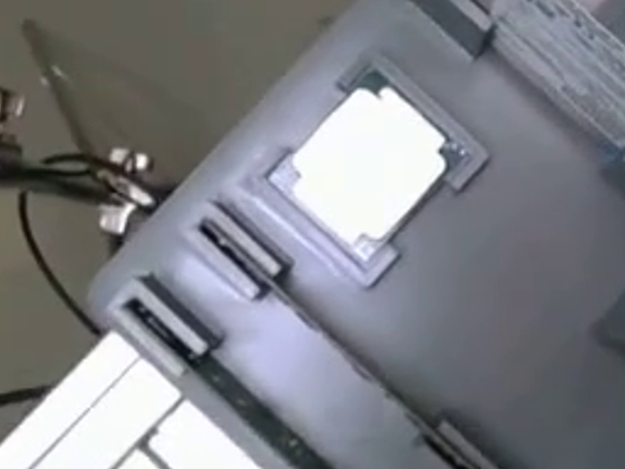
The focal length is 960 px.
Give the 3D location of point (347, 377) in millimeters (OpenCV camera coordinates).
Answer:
(13, 51, 345)

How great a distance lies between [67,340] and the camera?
48.34 inches

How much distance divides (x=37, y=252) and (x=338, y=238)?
957mm

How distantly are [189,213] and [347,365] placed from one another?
0.079 meters

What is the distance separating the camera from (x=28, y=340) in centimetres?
123.3

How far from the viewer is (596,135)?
0.326 m

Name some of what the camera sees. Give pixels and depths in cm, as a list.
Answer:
- silver CPU (369, 164): 33.5 cm
- grey parts tray (552, 257): 34.2 cm

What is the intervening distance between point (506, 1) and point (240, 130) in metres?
0.111

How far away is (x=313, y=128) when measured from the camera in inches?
13.68

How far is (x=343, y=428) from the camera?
344mm

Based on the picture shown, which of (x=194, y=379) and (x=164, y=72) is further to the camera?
(x=164, y=72)

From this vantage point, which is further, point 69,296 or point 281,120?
point 69,296

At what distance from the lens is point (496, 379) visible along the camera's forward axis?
0.341m

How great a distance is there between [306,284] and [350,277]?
0.054 ft

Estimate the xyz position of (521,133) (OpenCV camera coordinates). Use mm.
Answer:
(76, -37, 345)

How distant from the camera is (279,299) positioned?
1.074 feet

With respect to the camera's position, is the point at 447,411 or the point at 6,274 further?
the point at 6,274

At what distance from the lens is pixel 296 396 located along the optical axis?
0.346 m
